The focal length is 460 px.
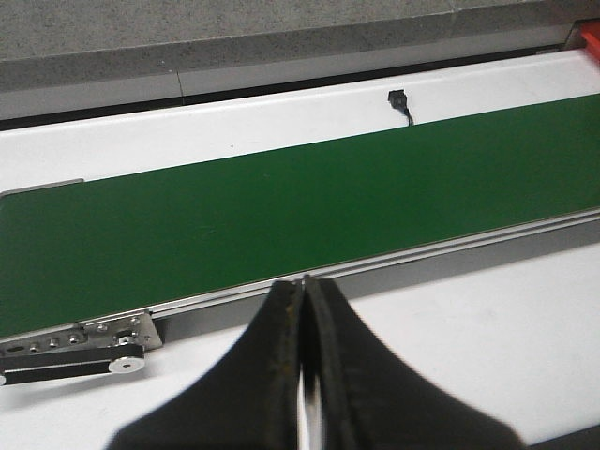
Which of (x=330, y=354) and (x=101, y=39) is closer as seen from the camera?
(x=330, y=354)

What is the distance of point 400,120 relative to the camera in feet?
2.011

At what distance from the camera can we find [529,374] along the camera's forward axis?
400mm

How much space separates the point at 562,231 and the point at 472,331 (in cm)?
16.7

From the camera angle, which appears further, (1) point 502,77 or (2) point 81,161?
(1) point 502,77

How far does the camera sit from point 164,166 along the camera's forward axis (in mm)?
555

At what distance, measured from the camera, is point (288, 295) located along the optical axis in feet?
0.362

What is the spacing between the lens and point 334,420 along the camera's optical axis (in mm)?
69

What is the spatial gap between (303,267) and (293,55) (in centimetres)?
32.7

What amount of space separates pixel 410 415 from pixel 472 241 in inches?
14.83

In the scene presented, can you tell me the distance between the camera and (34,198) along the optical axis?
433 mm

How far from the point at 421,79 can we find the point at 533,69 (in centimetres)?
17.2

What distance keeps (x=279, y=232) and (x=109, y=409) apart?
20.1cm

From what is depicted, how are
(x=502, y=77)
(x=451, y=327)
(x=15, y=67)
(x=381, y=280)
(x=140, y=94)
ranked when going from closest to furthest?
(x=451, y=327), (x=381, y=280), (x=15, y=67), (x=140, y=94), (x=502, y=77)

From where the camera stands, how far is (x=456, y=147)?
0.480 meters

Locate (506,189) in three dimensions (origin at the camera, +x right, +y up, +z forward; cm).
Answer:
(19.7, 1.4, 44.3)

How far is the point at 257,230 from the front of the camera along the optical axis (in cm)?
41.2

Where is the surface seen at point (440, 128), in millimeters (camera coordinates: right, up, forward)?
(150, 81, 497)

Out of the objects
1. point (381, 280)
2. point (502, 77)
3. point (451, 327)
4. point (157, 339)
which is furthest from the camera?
point (502, 77)

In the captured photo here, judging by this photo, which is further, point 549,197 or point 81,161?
point 81,161

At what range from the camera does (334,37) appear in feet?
1.944

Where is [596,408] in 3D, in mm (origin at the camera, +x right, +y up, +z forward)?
(245, -169, 382)
